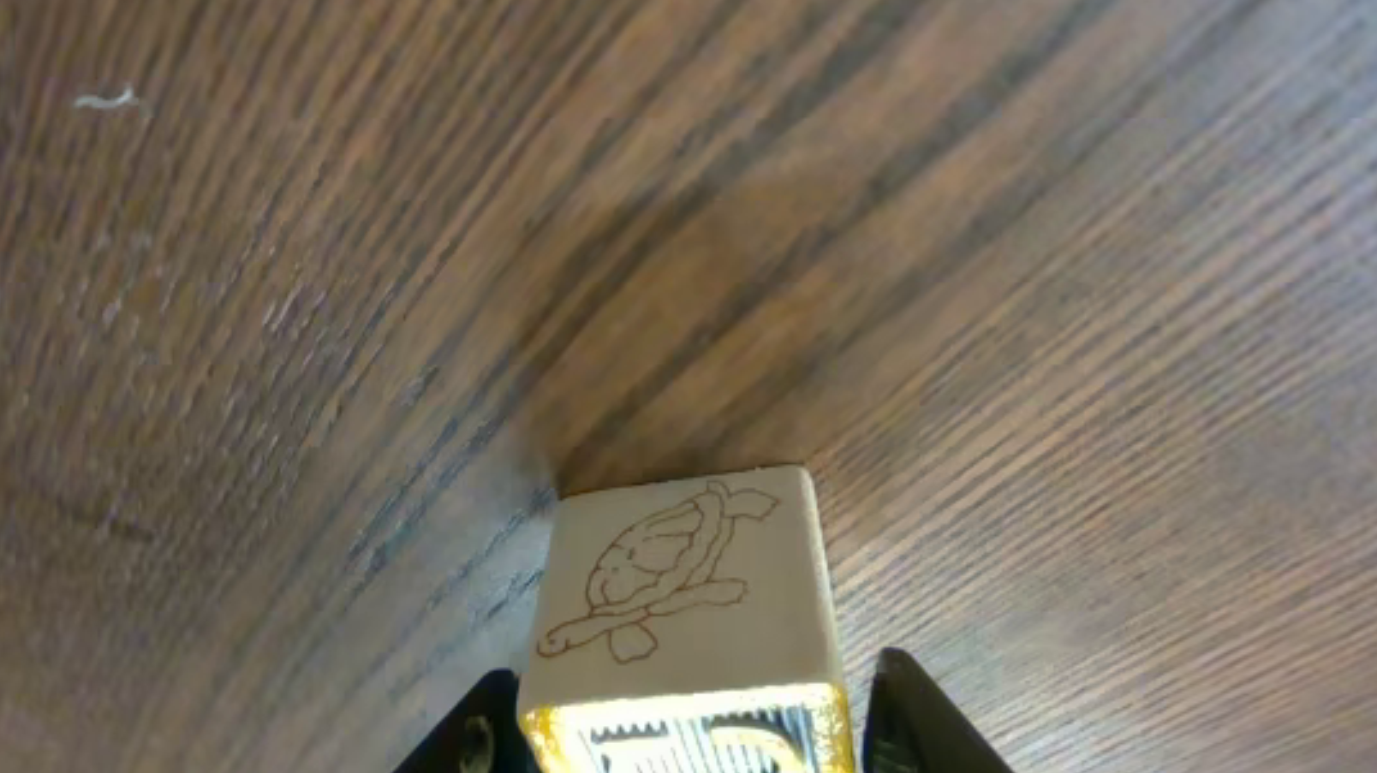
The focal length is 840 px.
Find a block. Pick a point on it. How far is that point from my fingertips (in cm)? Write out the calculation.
Where the fingertips would meet: at (666, 713), depth ≈ 9.5 cm
Block: at (682, 689), depth ≈ 7.5 cm
Ahead = object depth - fingertip depth = 7.5 - 9.5 = -2.0 cm
Right of the fingertips ≈ 0.2 cm
Down from the fingertips ≈ -0.9 cm
Total distance = √(ahead² + right² + down²) = √((-2.0)² + 0.2² + (-0.9)²) = 2.2 cm
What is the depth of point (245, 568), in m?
0.110
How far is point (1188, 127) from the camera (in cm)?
7.4
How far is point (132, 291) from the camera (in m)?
0.087
